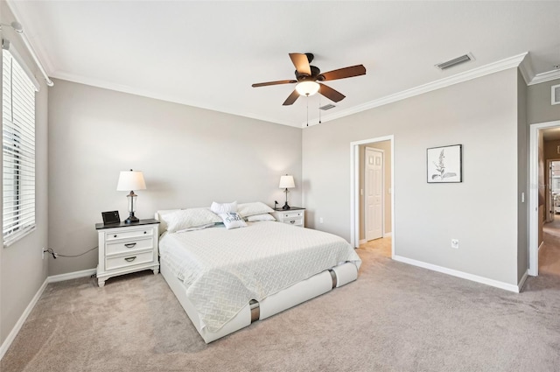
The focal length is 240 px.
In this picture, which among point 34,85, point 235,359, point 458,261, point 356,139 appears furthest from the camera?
point 356,139

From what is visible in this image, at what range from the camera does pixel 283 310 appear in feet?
7.67

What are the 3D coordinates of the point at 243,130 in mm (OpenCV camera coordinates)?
(-699, -1061, 4641)

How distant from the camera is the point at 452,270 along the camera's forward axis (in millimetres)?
3227

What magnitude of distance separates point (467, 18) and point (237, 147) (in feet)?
11.6

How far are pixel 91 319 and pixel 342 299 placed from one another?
2424mm

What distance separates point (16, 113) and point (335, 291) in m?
3.53

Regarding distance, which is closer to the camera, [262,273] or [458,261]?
[262,273]

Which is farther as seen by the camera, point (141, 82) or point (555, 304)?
point (141, 82)

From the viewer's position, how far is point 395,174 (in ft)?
12.6

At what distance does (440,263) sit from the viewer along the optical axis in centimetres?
335

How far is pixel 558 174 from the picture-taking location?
630 centimetres

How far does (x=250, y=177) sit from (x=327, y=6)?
10.6 feet

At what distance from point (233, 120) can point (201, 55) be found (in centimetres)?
188

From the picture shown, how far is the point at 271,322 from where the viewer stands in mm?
2168

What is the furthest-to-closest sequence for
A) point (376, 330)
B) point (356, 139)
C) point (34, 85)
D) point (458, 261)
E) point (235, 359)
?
point (356, 139)
point (458, 261)
point (34, 85)
point (376, 330)
point (235, 359)

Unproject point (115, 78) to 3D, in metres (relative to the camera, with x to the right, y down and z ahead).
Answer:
(-2.17, -1.41, 3.17)

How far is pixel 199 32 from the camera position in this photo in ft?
7.34

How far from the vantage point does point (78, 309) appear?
2373 millimetres

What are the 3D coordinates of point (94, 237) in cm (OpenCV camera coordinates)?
(-251, 70, 326)

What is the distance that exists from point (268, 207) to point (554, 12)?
3984 mm

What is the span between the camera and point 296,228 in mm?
3539
